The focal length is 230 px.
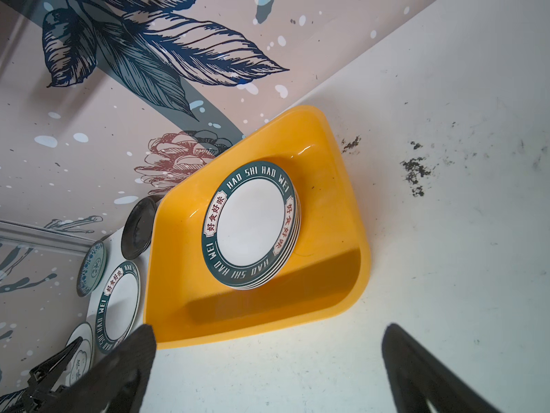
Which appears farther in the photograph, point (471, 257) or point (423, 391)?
point (471, 257)

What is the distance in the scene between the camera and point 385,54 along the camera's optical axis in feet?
1.138

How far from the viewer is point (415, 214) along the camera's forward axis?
0.261 meters

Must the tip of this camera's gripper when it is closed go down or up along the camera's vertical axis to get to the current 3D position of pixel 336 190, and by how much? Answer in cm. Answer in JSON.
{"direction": "up", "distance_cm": 6.9}

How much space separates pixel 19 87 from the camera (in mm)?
346

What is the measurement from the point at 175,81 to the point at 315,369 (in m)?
0.443

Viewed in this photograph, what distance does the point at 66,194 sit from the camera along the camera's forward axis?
0.549 m

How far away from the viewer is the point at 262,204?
0.357 meters

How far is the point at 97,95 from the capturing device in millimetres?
378

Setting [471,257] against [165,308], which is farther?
[165,308]

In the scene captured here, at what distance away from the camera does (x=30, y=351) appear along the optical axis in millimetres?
560

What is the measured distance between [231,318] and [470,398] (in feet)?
1.081

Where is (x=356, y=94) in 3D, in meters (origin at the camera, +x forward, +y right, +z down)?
(0.354, 0.123, -0.160)

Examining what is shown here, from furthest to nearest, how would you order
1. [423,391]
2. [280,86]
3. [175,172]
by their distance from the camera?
[175,172]
[280,86]
[423,391]

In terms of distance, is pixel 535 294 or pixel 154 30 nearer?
pixel 535 294

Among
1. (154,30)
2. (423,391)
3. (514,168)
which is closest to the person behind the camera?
(423,391)

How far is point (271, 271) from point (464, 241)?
20.7 cm

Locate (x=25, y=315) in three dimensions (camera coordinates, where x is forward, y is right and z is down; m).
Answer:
(0.573, -0.633, 0.259)

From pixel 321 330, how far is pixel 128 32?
0.452m

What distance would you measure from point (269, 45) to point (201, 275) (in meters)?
0.379

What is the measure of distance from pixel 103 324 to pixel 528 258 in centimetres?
73.8

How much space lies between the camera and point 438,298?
229 mm

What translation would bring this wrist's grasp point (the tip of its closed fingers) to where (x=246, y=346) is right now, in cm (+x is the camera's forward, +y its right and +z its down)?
(23.0, -3.7, 13.4)

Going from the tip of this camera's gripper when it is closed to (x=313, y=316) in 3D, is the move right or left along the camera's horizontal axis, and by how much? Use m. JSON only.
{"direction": "right", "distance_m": 0.038}

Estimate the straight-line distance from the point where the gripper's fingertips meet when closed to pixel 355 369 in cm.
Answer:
20.8

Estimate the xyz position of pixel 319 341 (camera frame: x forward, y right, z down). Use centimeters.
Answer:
(27.5, 5.2, 14.8)

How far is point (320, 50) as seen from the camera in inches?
14.88
